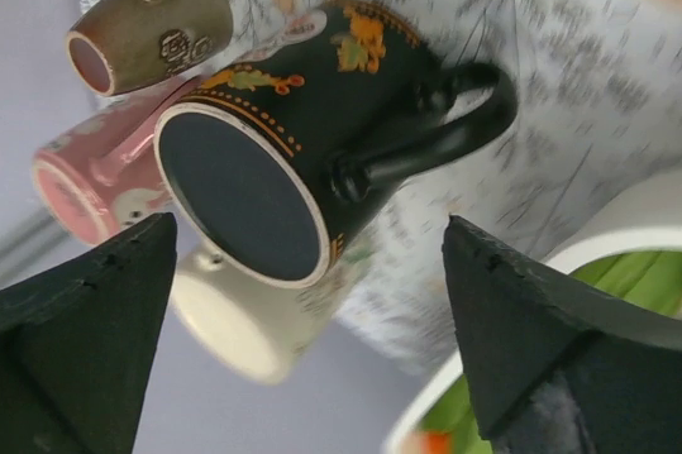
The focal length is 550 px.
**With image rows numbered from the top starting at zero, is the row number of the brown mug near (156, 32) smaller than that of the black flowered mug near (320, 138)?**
Yes

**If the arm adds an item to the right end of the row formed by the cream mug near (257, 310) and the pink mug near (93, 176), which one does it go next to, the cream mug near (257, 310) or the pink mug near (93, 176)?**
The cream mug

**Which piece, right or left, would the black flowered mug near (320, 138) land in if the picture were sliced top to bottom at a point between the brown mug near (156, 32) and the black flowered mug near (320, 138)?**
Right

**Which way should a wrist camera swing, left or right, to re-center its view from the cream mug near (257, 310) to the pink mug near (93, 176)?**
Left

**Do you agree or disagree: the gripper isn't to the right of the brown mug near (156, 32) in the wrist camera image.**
Disagree

